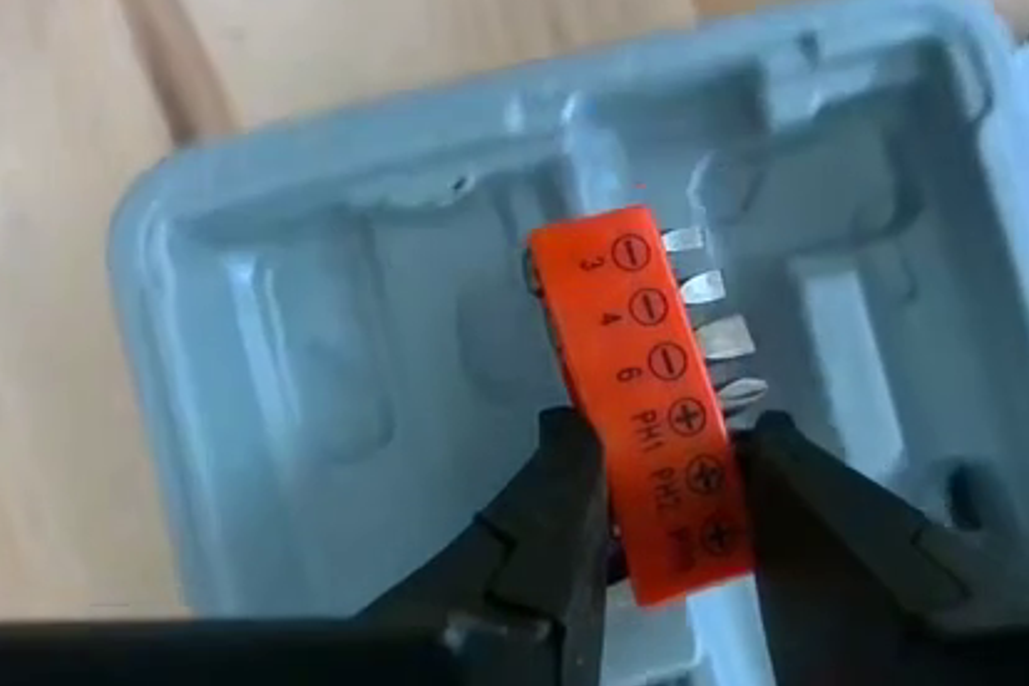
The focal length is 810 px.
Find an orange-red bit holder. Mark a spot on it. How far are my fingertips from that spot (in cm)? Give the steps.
Where the fingertips would meet: pixel (686, 459), depth ≈ 10.9 cm
Orange-red bit holder: pixel (597, 257), depth ≈ 10.1 cm
Forward = object depth - fingertip depth = 10.1 - 10.9 = -0.8 cm
Right of the fingertips ≈ -1.2 cm
Down from the fingertips ≈ -2.6 cm
Total distance = sqrt(forward^2 + right^2 + down^2) = sqrt((-0.8)^2 + (-1.2)^2 + (-2.6)^2) = 3.0 cm
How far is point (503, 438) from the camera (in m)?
0.125
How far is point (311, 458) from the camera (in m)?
0.125
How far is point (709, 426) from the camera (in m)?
0.096
